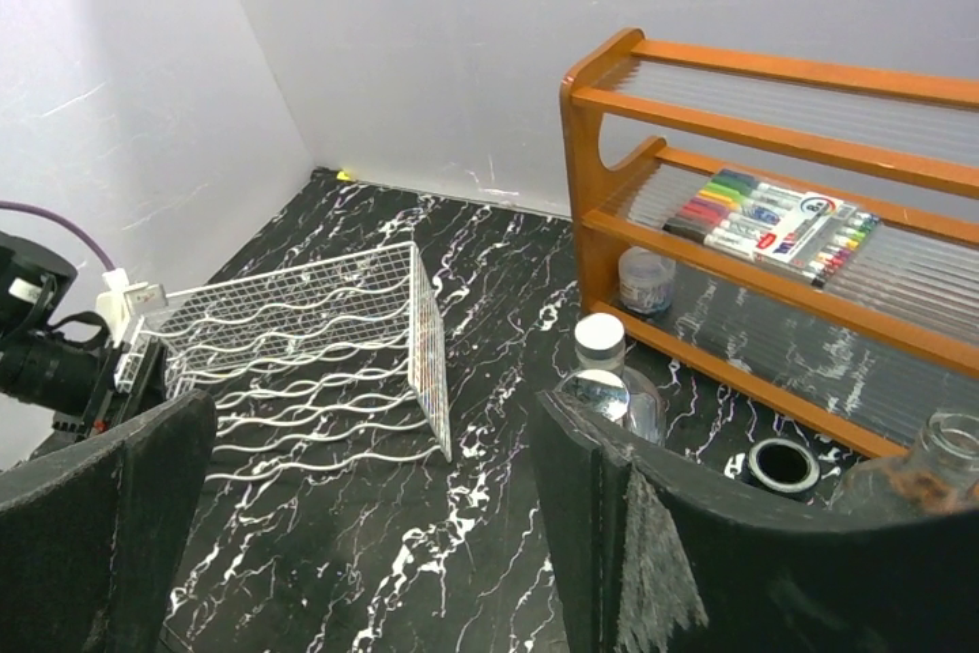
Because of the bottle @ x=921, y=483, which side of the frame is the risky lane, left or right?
right
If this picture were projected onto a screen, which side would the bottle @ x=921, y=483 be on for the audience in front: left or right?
right
